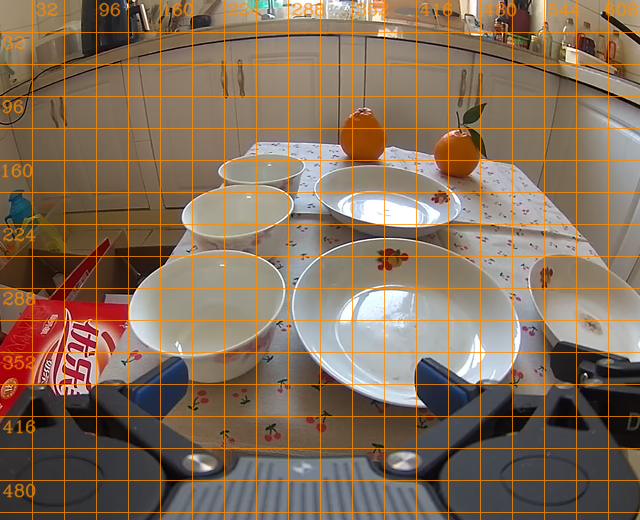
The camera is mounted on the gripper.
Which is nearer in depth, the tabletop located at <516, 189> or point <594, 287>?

point <594, 287>

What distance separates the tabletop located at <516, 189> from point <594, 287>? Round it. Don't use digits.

eleven inches

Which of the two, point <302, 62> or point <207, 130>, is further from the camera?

point <207, 130>

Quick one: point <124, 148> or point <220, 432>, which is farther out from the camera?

point <124, 148>

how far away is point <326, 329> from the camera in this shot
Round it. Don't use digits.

ten inches

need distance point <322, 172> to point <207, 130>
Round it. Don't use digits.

thirty-four inches

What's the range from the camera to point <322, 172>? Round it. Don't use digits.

twenty-one inches

